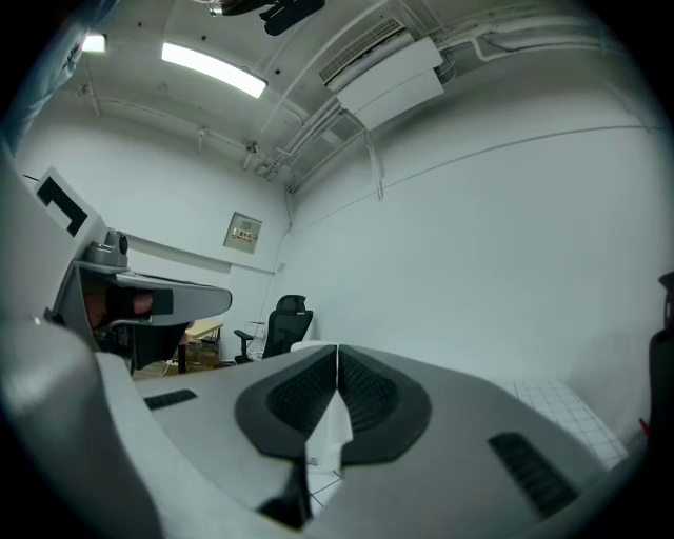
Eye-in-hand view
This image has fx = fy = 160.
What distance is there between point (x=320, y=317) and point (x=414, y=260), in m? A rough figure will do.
They're about 0.98 m apart.

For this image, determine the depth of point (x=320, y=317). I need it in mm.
It's about 1465 mm away.

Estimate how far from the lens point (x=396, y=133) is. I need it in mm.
Roughly 1281 mm from the viewpoint.

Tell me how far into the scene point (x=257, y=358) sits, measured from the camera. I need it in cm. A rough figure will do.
The depth is 128 cm.

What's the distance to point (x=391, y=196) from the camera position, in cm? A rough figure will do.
Maybe 118 cm.

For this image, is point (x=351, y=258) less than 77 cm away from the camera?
No.

